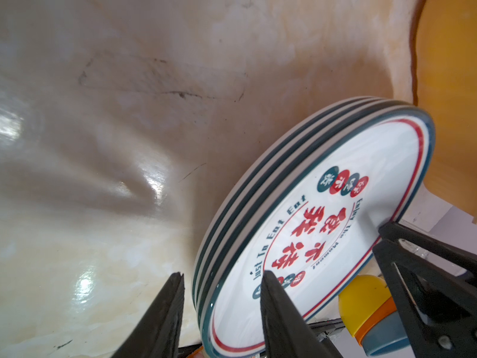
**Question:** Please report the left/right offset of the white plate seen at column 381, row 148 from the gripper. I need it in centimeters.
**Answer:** 9.8 cm right

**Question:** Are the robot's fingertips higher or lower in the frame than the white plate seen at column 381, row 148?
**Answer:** lower

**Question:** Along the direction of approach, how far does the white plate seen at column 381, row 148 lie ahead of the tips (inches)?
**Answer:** 2.0 in

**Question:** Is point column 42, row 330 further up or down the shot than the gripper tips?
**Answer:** down

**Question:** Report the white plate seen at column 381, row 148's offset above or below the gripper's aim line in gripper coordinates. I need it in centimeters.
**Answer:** 4.5 cm up

